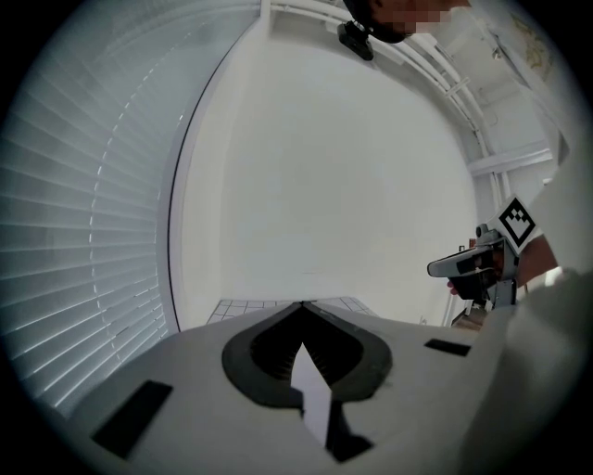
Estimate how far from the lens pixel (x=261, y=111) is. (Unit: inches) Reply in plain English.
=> From the lens, pixel (x=261, y=111) is about 20.9 in away.
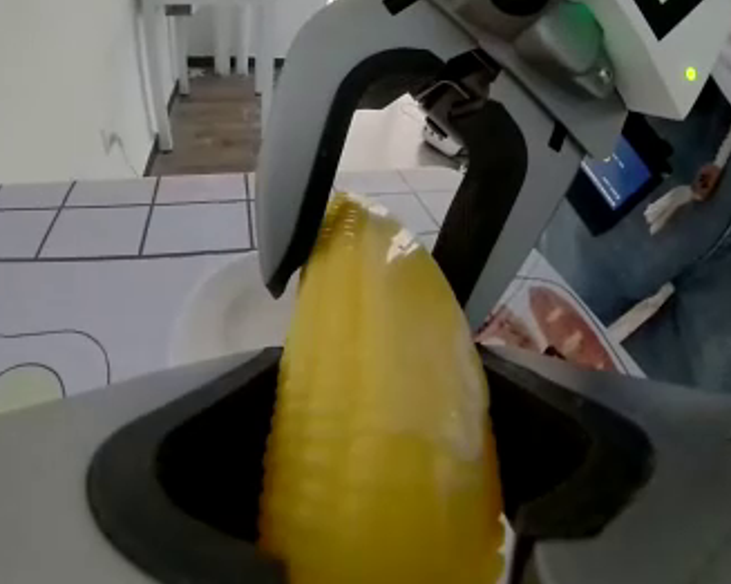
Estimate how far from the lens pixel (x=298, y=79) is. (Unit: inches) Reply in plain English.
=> From the lens, pixel (x=298, y=79) is about 3.2 in away.
